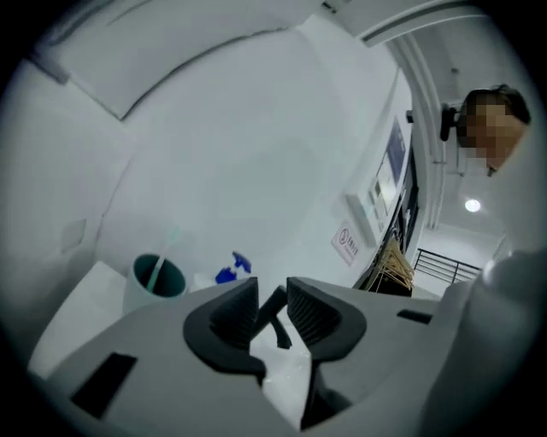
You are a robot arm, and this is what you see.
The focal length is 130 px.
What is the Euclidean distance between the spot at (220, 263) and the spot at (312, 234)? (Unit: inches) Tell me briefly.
approx 11.5 inches

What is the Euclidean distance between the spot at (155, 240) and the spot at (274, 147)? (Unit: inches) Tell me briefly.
approx 13.6 inches

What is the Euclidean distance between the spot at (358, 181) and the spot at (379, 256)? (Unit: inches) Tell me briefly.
approx 20.3 inches

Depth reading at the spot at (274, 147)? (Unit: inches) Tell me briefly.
I'd say 11.7 inches.

